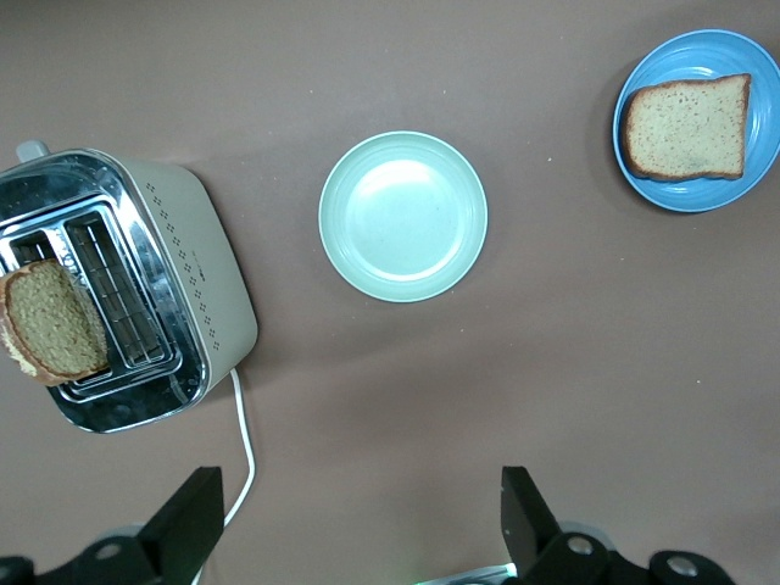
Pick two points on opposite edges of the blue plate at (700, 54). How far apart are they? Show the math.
True size ≈ 20.2 cm
Edges: (696, 31), (696, 211)
Apparent size = 211 − 31 = 180 px
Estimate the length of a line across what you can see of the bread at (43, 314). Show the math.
True size ≈ 10.4 cm
Edges: (22, 267), (74, 380)
Apparent size = √((74 − 22)² + (380 − 267)²) = 124 px
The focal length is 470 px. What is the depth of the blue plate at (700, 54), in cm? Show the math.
Distance = focal length × true size ÷ apparent size = 470 × 20.2 ÷ 180 = 52.7 cm
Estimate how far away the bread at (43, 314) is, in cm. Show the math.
Distance = focal length × true size ÷ apparent size = 470 × 10.4 ÷ 124 = 39.4 cm
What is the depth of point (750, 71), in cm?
54.4
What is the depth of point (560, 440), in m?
0.636
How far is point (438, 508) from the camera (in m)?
0.655
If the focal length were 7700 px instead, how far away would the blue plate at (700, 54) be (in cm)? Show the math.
Distance = focal length × true size ÷ apparent size = 7700 × 20.2 ÷ 180 = 864.1 cm
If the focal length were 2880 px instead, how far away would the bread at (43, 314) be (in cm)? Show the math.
Distance = focal length × true size ÷ apparent size = 2880 × 10.4 ÷ 124 = 241.5 cm
